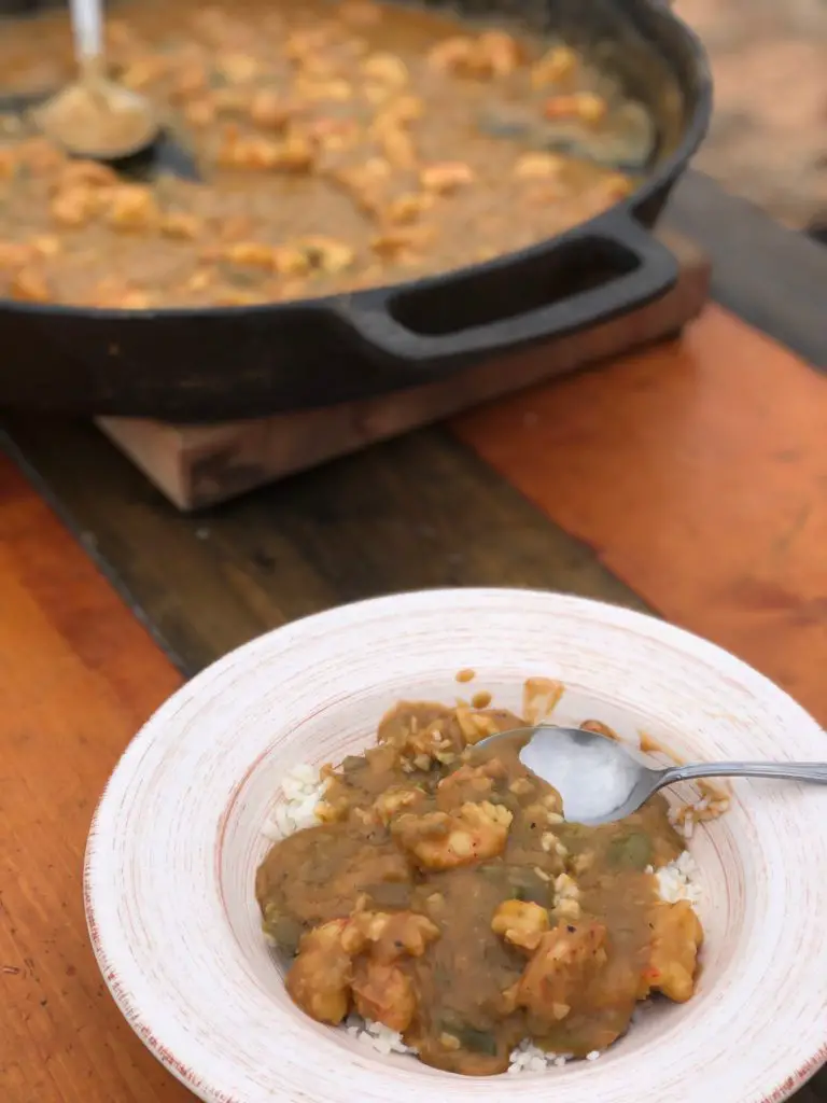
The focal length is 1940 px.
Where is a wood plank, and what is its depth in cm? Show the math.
Position in the image: (383, 417)
Endpoints: (141, 470), (705, 297)
Size in pixels = sqrt((705 - 141)**2 + (470 - 297)**2) = 590 px
Physical size ~ 26.1 cm
Depth = focal length * physical size / size in pixels = 1940 * 26.1 / 590 = 85.8 cm
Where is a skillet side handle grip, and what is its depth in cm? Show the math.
Position in the image: (459, 295)
Endpoints: (363, 338), (671, 256)
Size in pixels = sqrt((671 - 363)**2 + (338 - 256)**2) = 319 px
Physical size ~ 12.0 cm
Depth = focal length * physical size / size in pixels = 1940 * 12.0 / 319 = 73.0 cm
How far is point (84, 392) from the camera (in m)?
0.769
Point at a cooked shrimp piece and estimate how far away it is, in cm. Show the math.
Position in the image: (454, 835)
Endpoints: (400, 841), (509, 826)
Size in pixels = sqrt((509 - 400)**2 + (841 - 826)**2) = 110 px
Physical size ~ 3.5 cm
Depth = focal length * physical size / size in pixels = 1940 * 3.5 / 110 = 61.7 cm
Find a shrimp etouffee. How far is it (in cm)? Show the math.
Position in the image: (474, 902)
Endpoints: (279, 841), (696, 964)
Size in pixels = sqrt((696 - 279)**2 + (964 - 841)**2) = 435 px
Physical size ~ 13.4 cm
Depth = focal length * physical size / size in pixels = 1940 * 13.4 / 435 = 59.8 cm
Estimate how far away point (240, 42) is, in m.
1.124
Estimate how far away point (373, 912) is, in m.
0.590
